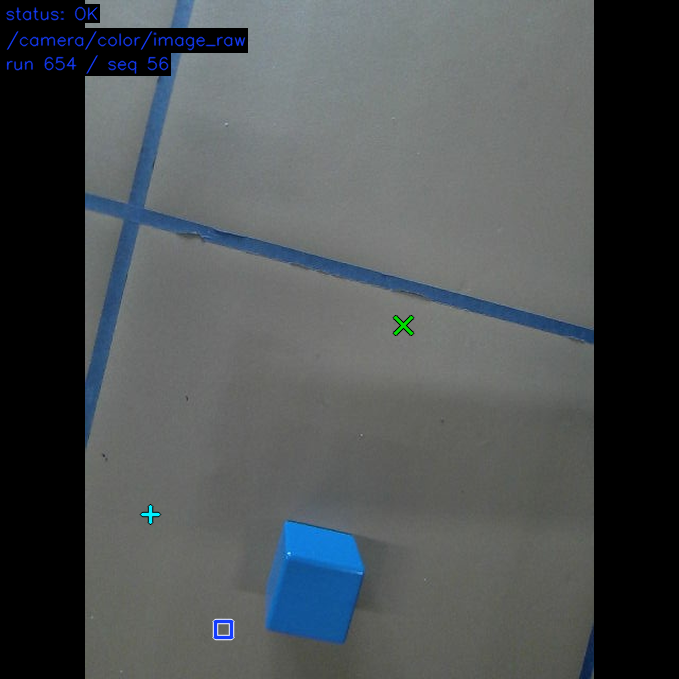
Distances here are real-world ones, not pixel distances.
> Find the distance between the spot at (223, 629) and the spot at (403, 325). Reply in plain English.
I'd say 24 centimetres.
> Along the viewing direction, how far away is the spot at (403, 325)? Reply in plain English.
34 centimetres, roughly.
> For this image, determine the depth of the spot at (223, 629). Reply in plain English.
Depth: 34 centimetres.
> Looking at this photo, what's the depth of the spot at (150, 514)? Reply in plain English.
I'd estimate 33 centimetres.
